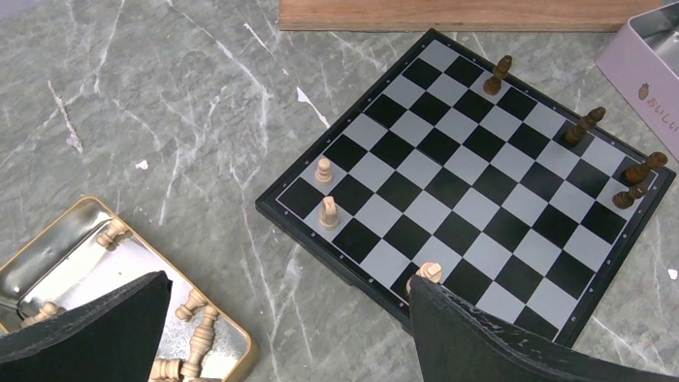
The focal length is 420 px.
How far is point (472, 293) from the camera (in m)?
0.348
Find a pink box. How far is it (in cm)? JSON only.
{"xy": [649, 75], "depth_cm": 41.1}
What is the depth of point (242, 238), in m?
0.384
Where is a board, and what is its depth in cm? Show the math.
Location: (464, 189)
Edge pixels: (333, 124), (604, 289)
Apparent size = √((604 − 333)² + (289 − 124)²) = 317 px
Actual size ≈ 28.0 cm
Distance = focal length × actual size ÷ apparent size = 420 × 28.0 ÷ 317 = 37.1 cm
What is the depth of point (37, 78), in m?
0.450
